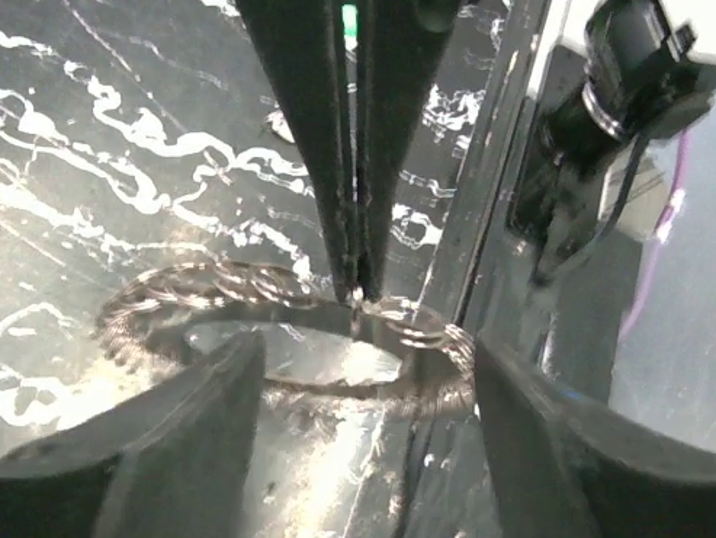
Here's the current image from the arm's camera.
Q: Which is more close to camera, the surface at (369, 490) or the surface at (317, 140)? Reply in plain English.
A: Looking at the surface at (369, 490) and the surface at (317, 140), what sits nearer the lens is the surface at (317, 140).
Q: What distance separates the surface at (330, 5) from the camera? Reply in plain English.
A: The camera sees the surface at (330, 5) at a depth of 9.8 centimetres.
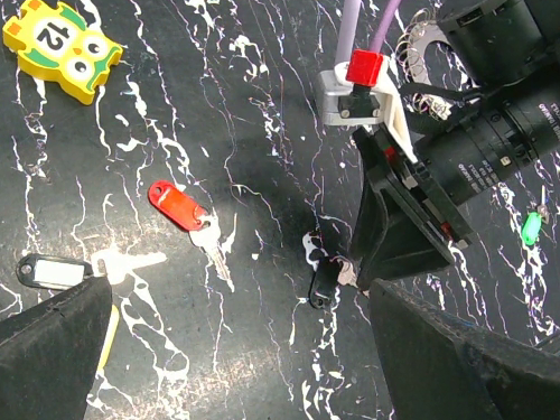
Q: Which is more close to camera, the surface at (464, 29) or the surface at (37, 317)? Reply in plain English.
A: Looking at the surface at (464, 29) and the surface at (37, 317), what sits nearer the lens is the surface at (37, 317).
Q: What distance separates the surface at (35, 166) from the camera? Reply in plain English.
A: The camera sees the surface at (35, 166) at a depth of 29.1 centimetres.
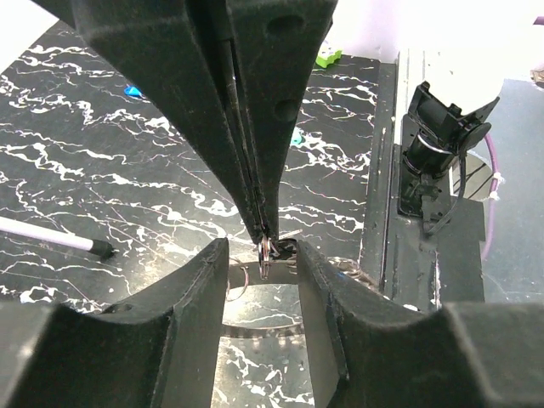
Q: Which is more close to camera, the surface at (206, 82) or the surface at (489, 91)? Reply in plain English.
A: Looking at the surface at (206, 82) and the surface at (489, 91), what sits nearer the lens is the surface at (206, 82).
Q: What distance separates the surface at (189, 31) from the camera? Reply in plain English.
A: The camera sees the surface at (189, 31) at a depth of 6.6 centimetres.
